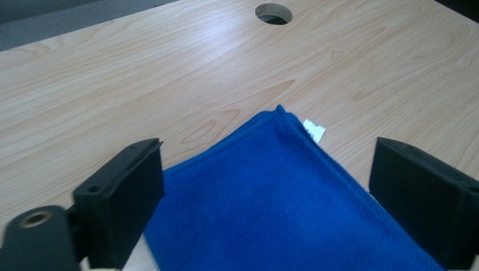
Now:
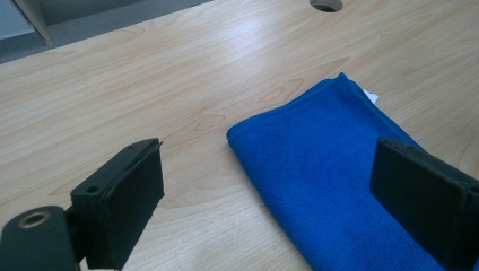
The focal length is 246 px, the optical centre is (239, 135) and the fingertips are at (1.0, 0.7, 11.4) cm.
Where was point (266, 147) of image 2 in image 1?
[175, 214]
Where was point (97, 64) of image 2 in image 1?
out of view
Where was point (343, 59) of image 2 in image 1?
[289, 82]
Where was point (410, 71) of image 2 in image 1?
[362, 95]
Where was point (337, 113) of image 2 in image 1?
[274, 155]
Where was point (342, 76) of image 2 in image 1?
[280, 109]
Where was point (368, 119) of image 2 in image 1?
[310, 161]
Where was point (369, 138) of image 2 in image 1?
[311, 187]
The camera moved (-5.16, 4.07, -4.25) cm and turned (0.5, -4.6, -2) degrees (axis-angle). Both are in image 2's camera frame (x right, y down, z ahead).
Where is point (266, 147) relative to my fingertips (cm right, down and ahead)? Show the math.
Same point in image 1: (175, 214)
Lens distortion: small
Corrected for the turn = (175, 214) rotated by (-0.5, 4.6, 2) degrees = (193, 213)
Shift in x = 193 − 266 = -73 px
Pixels from centre = 193 − 239 = -46 px
Depth = (focal length × move right − pixels from centre × move ahead) / shift = (246 × (-5.16) − (-46) × (-4.25)) / (-73) = (-1269.36 − 195.5) / (-73) = -1464.86 / (-73) = 20.1 cm
Right of the camera = (x − centre x) × depth / focal length = (266 − 239) × 20.1 / 246 = 2.2 cm
Down from the camera = (y − centre y) × depth / focal length = (147 − 135) × 20.1 / 246 = 1.0 cm
From the fingertips = (right, down, depth) − fingertips = (2.2, 1.0, 20.1) − (1.0, 0.7, 11.4) = (1.2, 0.3, 8.7) cm
Is that point where the fingertips would close? no
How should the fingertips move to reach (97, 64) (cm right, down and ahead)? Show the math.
Same point in image 1: out of view, so can't triangulate
Depth ≈ 27.0 cm
Right of the camera ≈ -15.8 cm
Down from the camera ≈ -7.9 cm
From the fingertips = (right, down, depth) − fingertips = (-15.8, -7.9, 27.0) − (1.0, 0.7, 11.4) = (-16.8, -8.6, 15.6) cm
Is that point where the fingertips would close? no
